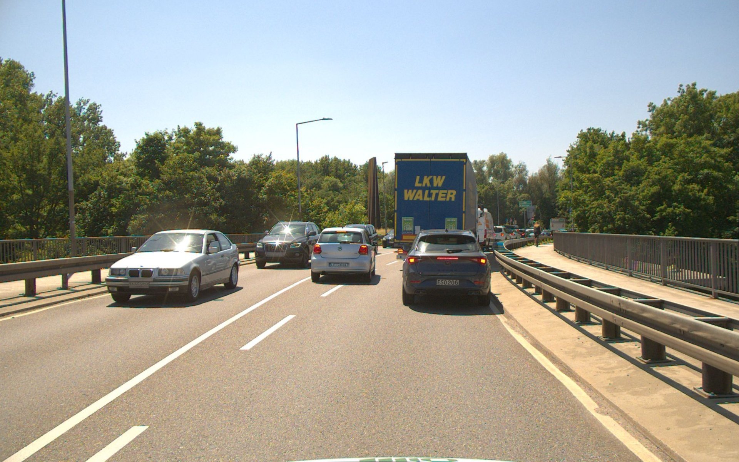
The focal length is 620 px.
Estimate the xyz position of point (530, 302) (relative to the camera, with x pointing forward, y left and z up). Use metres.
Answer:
(11.66, -2.90, -1.35)

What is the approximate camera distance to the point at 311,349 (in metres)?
7.71

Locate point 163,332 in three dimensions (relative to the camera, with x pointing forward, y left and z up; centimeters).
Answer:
(878, 300, -142)

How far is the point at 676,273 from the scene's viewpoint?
12588 mm

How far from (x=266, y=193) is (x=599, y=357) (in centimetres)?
3858

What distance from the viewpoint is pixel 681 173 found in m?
53.7

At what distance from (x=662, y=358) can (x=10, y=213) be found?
5056 cm

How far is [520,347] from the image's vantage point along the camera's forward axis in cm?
785

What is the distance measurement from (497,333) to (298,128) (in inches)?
1463

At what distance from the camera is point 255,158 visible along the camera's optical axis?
154 ft

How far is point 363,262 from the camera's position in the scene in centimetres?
1660

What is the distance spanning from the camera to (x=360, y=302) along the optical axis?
1253 cm

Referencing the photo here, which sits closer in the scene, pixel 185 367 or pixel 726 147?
pixel 185 367

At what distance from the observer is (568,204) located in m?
64.9

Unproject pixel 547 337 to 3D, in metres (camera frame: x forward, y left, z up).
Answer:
(8.31, -2.30, -1.41)

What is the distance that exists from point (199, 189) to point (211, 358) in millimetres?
37158

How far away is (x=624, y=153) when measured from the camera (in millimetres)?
58673

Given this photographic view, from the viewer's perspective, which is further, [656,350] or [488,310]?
[488,310]

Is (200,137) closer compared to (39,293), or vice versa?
(39,293)

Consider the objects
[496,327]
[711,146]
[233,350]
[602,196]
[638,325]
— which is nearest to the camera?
[638,325]

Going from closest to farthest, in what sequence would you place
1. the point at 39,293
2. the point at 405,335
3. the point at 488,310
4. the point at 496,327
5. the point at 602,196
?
the point at 405,335 < the point at 496,327 < the point at 488,310 < the point at 39,293 < the point at 602,196

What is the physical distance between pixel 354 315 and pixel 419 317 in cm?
112

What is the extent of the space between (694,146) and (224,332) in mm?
60565
